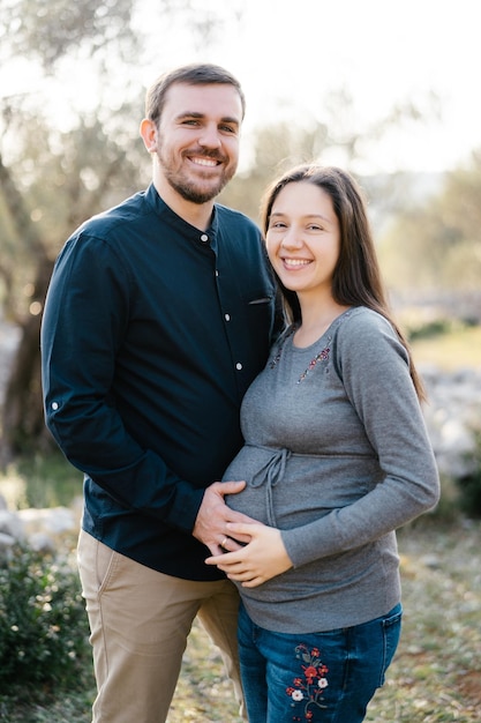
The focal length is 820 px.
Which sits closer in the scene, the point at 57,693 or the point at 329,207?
the point at 329,207

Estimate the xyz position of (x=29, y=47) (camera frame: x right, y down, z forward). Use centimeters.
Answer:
(-183, -271, 709)

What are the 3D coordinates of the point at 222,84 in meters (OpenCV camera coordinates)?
(-0.06, -0.89, 2.65)

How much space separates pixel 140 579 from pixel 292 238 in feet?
3.83

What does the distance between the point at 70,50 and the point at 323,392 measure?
241 inches

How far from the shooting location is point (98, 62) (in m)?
7.76

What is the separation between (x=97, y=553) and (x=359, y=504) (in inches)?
37.3

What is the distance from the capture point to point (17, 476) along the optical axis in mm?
10031

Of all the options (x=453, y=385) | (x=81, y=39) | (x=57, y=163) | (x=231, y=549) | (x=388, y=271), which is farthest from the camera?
(x=388, y=271)

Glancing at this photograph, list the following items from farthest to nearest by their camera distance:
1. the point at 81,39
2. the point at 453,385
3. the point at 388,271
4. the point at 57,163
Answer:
1. the point at 388,271
2. the point at 453,385
3. the point at 57,163
4. the point at 81,39

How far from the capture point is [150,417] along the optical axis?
254 centimetres

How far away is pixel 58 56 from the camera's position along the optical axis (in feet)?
23.9

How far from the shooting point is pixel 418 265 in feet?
133

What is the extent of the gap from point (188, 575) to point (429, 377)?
13.9 m

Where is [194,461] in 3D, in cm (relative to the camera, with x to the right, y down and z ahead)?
(-14, 31, 256)

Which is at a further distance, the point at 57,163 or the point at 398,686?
the point at 57,163

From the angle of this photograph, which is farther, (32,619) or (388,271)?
(388,271)

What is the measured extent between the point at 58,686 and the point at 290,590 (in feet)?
6.94

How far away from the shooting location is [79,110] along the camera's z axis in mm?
8609

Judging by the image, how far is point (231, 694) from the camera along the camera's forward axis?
412cm

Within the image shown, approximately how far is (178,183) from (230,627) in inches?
60.4

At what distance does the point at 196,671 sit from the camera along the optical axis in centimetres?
439

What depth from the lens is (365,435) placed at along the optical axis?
223 cm
